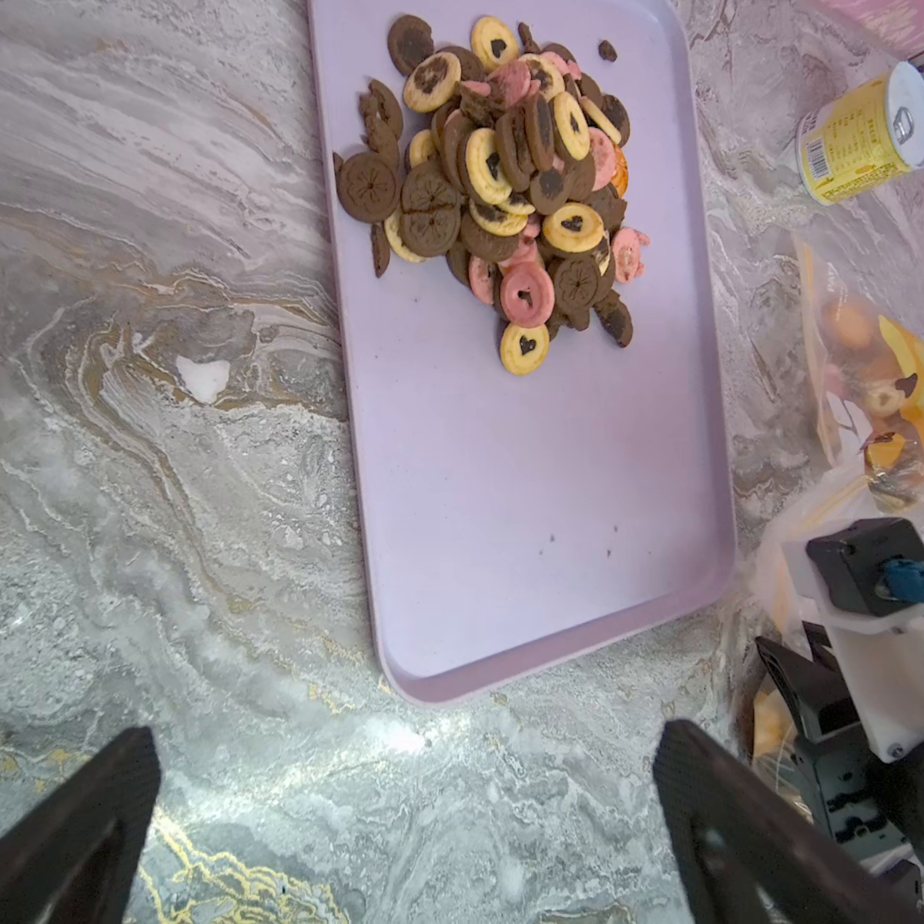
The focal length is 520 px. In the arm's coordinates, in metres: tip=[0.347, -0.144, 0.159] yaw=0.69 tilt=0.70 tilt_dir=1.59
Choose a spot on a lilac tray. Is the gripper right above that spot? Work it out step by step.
Lilac tray: at (540, 496)
Where the gripper would land: (254, 599)
Offset right in the picture ~ 0.157 m
Offset up in the picture ~ 0.040 m
Picture right, in the arm's axes = (cos(yaw), sin(yaw)) = (cos(0.69), sin(0.69)) = (0.771, 0.637)
Picture up, in the arm's axes = (-sin(yaw), cos(yaw)) = (-0.637, 0.771)
Move = offset right * picture right + offset up * picture up = 0.157 * (0.771, 0.637) + 0.040 * (-0.637, 0.771) = (0.096, 0.131) m
New position = tip + move = (0.347, -0.144) + (0.096, 0.131) = (0.443, -0.013) m
Length of the move = sqrt(0.096**2 + 0.131**2) = 0.162 m
Lined up (within 0.02 m)? 0.162 >= 0.02, so no
